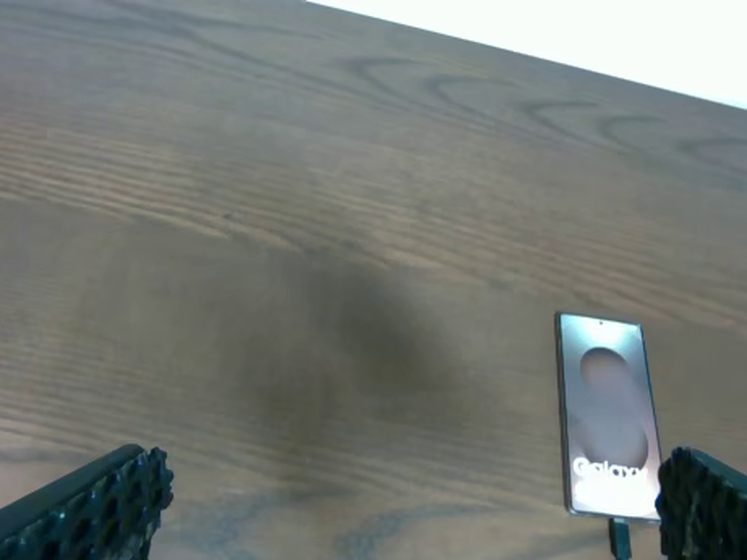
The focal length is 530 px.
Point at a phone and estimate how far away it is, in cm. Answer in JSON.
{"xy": [610, 429], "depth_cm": 40.4}
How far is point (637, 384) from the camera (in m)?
0.428
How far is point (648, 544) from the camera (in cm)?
37.2
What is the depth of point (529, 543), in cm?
35.6
